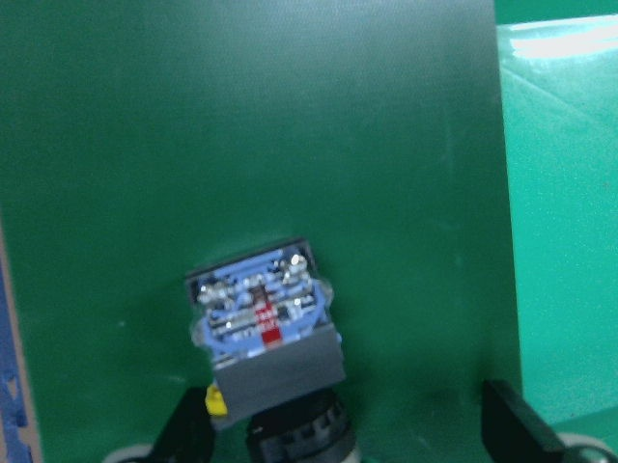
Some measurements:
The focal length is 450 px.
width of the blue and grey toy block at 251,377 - 3.3 cm
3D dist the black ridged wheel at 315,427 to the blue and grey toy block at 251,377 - 2.1 cm
